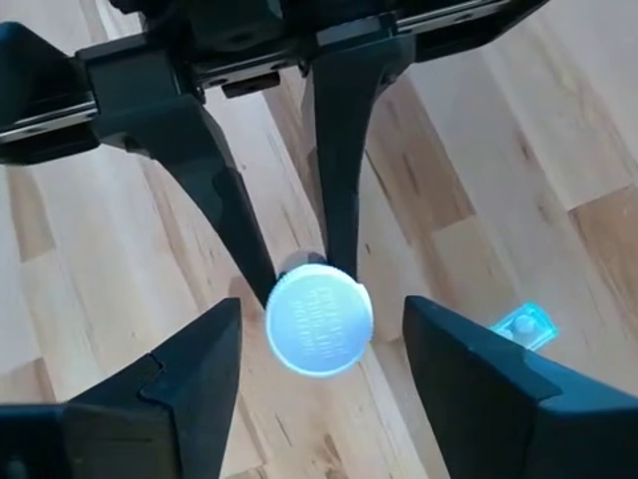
(1) How far back from the lens is point (379, 261)?
Solution: 26.5 centimetres.
(2) Depth of point (140, 379) from the viewer?
Solution: 6.3 centimetres.
(3) Please determine how far apart point (226, 413) and point (379, 261) are.
Solution: 18.9 centimetres.
(4) distance point (489, 31) and point (436, 67)
Solution: 14.1 centimetres.
(5) Give the depth of point (489, 31) relative to the camera.
Solution: 13.5 centimetres.
(6) What's the distance to point (436, 67) from the camera position?
Solution: 26.8 centimetres.
(7) distance from camera to point (625, 337)?
Solution: 24.5 centimetres.
